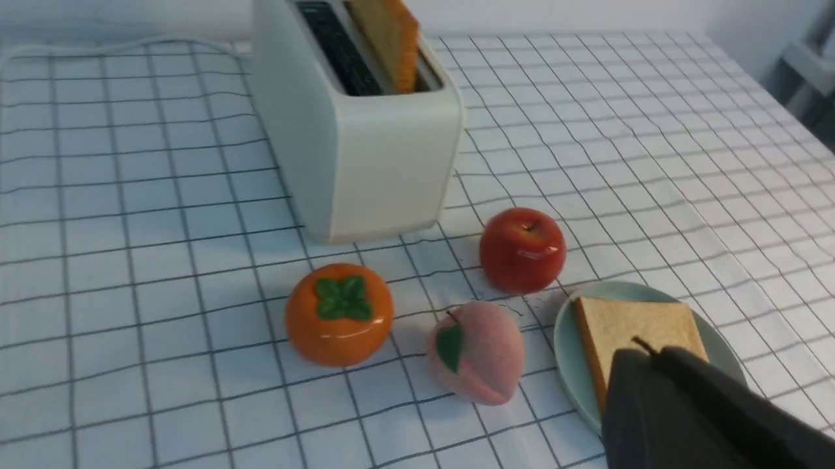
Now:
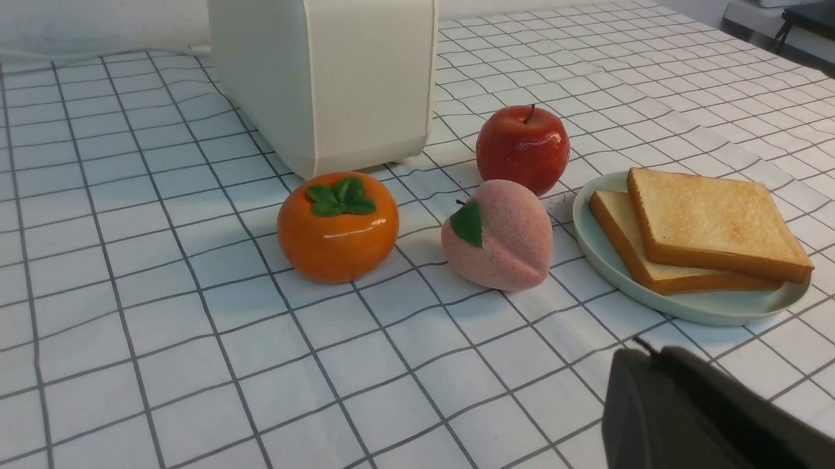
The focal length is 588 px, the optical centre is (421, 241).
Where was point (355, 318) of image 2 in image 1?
[338, 403]
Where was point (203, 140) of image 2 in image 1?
[234, 172]
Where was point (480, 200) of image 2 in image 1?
[464, 329]
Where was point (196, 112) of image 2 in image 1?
[230, 135]
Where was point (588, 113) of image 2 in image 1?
[602, 189]
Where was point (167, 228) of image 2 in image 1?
[191, 275]
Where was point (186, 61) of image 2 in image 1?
[227, 63]
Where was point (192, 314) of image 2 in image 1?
[202, 375]
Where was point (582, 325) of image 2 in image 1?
[533, 446]
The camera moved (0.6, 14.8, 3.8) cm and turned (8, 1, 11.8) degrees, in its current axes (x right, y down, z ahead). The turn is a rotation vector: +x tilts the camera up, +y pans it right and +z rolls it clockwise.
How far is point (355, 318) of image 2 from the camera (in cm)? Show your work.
In image 1: (338, 403)
Lens distortion: small
With the camera's turn undone = (338, 403) rotated by (-8, -1, -11.8) degrees = (369, 511)
Parallax in y = 511 - 318 = 193 px
Pixels from centre = 511 - 241 = 270 px
Depth = (focal length * move down - pixels from centre * move ahead) / parallax = (588 * 14.8 - 270 * 3.8) / 193 = (8702.4 - 1026) / 193 = 7676.4 / 193 = 39.8 cm
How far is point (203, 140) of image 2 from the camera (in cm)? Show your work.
In image 1: (234, 172)
Lens distortion: small
With the camera's turn undone = (234, 172) rotated by (-8, -1, -11.8) degrees = (221, 295)
Parallax in y = 295 - 140 = 155 px
Pixels from centre = 295 - 241 = 54 px
Depth = (focal length * move down - pixels from centre * move ahead) / parallax = (588 * 14.8 - 54 * 3.8) / 155 = (8702.4 - 205.2) / 155 = 8497.2 / 155 = 54.8 cm
